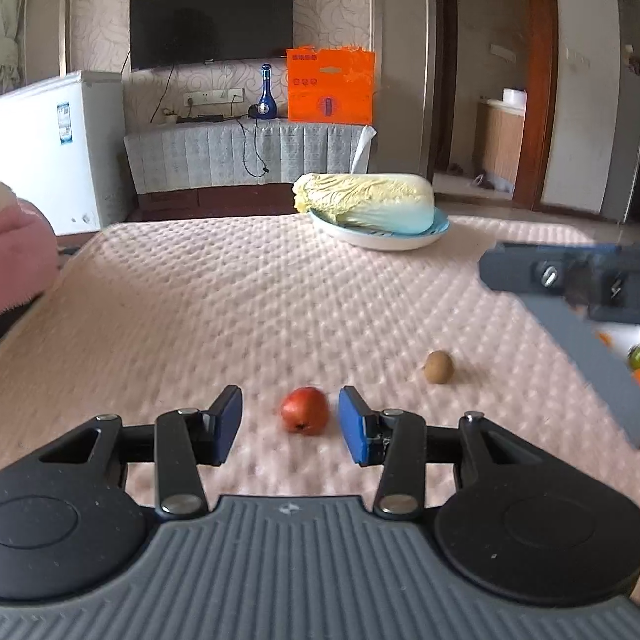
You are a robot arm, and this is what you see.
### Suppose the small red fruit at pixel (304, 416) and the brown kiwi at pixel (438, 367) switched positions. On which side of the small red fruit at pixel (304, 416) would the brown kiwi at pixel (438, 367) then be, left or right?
Left

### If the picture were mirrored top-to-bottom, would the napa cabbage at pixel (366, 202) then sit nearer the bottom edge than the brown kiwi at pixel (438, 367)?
Yes

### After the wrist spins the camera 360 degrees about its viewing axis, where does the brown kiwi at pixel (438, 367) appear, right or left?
Right

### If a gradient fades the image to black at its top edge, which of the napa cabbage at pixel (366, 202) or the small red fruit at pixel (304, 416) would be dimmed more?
The napa cabbage

